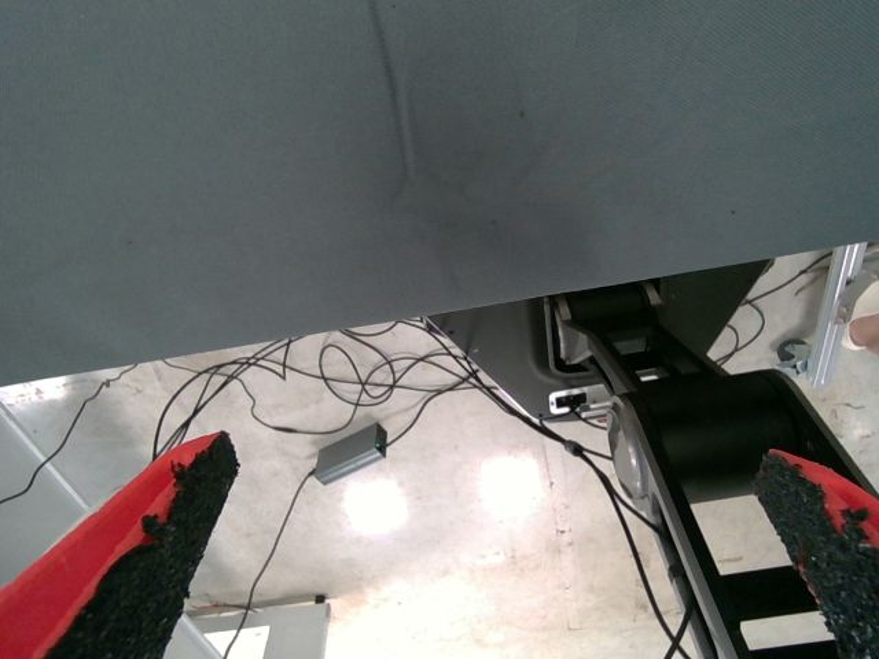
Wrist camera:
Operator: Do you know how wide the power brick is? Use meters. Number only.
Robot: 0.11
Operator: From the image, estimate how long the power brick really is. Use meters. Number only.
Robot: 0.24
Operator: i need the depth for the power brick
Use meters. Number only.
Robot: 1.54
